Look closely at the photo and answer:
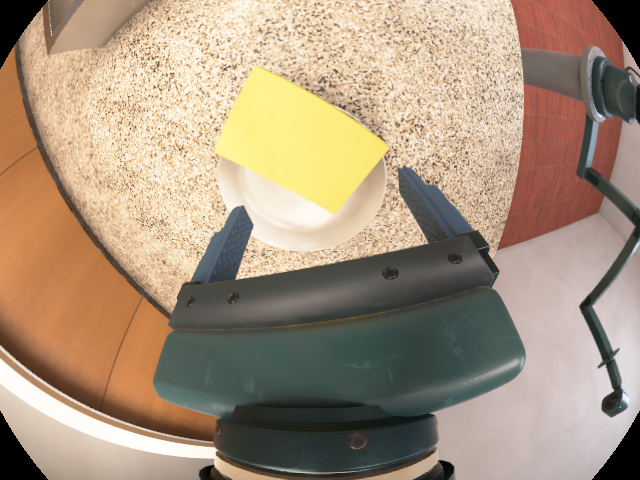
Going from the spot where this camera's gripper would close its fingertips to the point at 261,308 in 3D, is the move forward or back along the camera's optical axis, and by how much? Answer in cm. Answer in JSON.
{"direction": "back", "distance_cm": 8.8}

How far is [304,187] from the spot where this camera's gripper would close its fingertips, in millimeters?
65

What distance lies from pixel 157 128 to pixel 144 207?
0.159 metres

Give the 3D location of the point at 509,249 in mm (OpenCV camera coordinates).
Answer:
(1869, 94, 1584)

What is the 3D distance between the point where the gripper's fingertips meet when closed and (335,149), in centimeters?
6.3

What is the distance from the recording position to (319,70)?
19.6cm

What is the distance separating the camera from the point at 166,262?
402mm

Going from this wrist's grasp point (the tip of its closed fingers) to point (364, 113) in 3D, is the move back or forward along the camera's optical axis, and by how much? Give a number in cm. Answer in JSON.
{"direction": "forward", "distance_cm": 8.0}

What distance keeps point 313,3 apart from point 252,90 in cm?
14.4

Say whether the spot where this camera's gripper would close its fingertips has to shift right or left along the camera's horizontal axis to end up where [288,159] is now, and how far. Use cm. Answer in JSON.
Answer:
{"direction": "left", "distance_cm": 2.9}

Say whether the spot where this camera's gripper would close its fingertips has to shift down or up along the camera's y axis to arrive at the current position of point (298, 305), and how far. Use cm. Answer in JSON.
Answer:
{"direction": "down", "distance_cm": 4.8}

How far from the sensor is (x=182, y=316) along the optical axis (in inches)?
2.58

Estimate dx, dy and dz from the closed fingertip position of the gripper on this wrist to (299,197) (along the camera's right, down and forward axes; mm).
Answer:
(-29, -30, 151)

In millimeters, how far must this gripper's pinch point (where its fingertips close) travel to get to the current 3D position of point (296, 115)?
79

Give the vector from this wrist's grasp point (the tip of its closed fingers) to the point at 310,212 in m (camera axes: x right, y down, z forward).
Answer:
(-0.014, -0.010, 0.161)

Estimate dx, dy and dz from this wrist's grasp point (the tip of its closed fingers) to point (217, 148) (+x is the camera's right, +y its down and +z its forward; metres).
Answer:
(-0.097, -0.057, 0.029)

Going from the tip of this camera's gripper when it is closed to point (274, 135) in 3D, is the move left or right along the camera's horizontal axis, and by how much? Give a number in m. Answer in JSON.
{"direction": "left", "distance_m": 0.040}

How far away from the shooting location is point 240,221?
142 mm

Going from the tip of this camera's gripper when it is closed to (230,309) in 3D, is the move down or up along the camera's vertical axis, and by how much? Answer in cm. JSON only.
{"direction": "down", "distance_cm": 5.2}

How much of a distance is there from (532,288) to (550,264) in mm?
439
